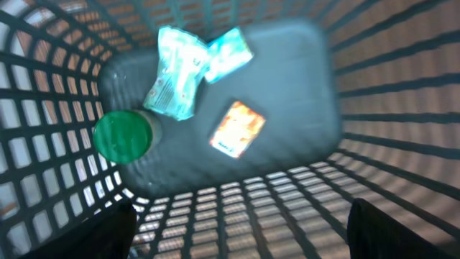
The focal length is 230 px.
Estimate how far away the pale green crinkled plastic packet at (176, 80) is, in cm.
31.8
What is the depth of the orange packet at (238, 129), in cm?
33.4
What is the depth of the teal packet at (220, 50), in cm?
32.6
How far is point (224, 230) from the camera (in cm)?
24.8
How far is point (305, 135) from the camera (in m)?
0.38
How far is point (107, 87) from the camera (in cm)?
35.6
